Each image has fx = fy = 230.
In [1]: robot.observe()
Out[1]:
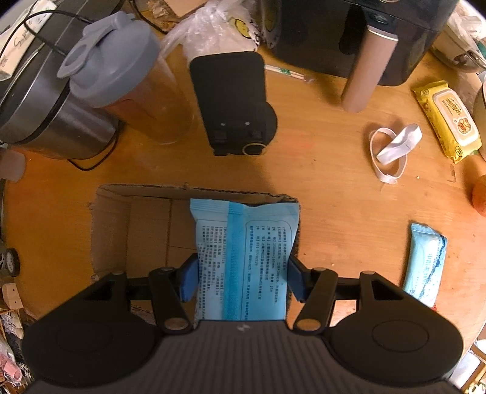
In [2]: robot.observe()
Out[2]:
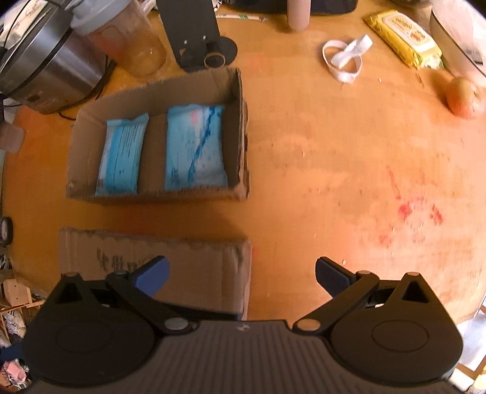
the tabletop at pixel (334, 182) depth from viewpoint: 25.3 cm
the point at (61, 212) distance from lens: 30.8 cm
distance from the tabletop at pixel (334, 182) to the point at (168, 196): 18.8 cm
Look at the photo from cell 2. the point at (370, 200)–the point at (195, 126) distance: 23.4 cm
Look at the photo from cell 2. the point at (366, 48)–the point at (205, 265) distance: 35.4 cm
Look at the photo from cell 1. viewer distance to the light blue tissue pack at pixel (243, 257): 12.7 cm
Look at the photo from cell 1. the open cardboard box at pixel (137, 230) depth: 28.8 cm
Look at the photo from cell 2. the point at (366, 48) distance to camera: 23.2 cm
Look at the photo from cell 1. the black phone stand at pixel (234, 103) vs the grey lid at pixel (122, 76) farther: the black phone stand
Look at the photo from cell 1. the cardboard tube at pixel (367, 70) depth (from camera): 17.1 cm
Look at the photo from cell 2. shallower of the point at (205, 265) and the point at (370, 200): the point at (205, 265)
